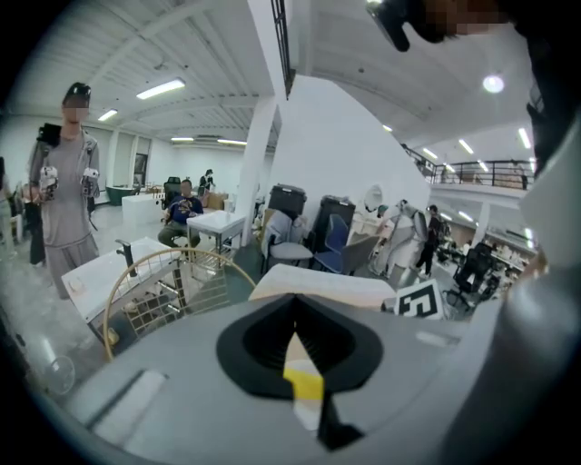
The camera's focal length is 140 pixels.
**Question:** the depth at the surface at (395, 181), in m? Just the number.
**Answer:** 2.6

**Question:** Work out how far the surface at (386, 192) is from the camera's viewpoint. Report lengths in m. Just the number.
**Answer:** 2.6

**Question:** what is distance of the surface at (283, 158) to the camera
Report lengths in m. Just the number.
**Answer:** 2.5

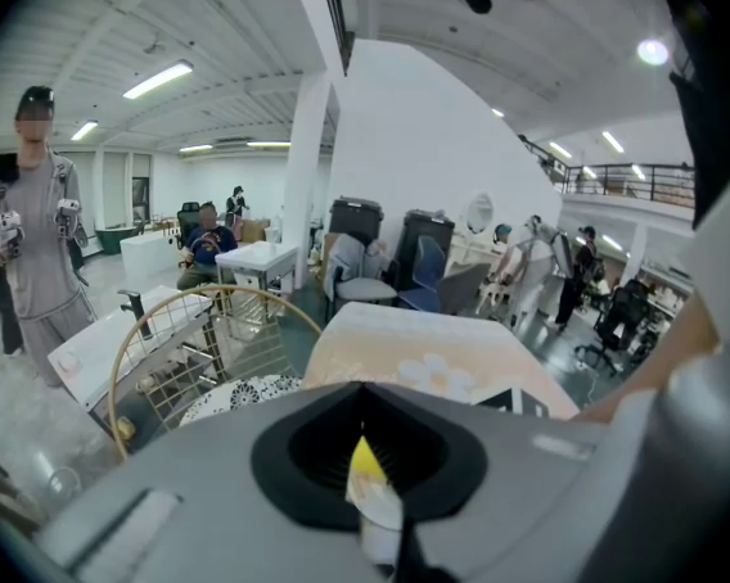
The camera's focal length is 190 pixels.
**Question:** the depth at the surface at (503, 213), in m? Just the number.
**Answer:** 2.5

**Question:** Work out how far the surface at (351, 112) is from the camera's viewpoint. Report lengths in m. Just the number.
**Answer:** 2.0

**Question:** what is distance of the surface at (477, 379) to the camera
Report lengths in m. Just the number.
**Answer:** 0.4

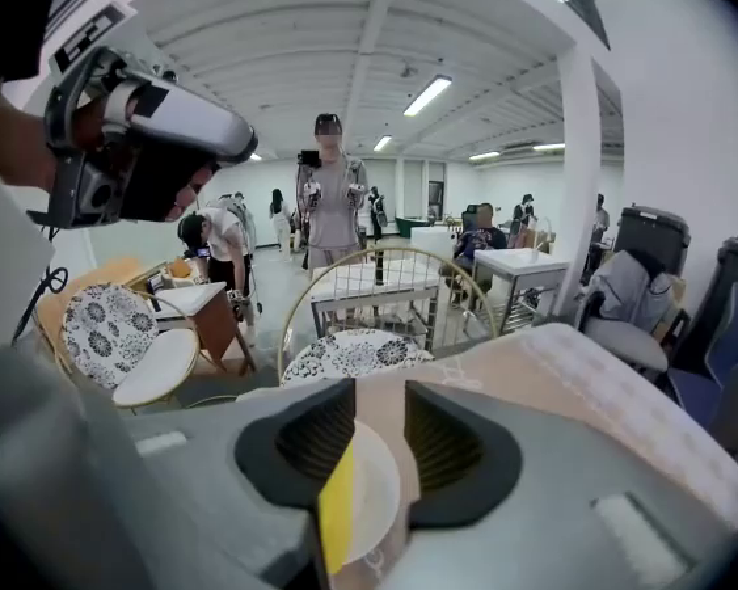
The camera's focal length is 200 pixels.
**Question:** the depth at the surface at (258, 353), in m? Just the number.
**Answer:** 1.7

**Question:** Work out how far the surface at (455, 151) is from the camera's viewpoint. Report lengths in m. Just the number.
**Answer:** 4.1

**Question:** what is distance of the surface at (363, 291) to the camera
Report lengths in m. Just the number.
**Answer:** 1.0

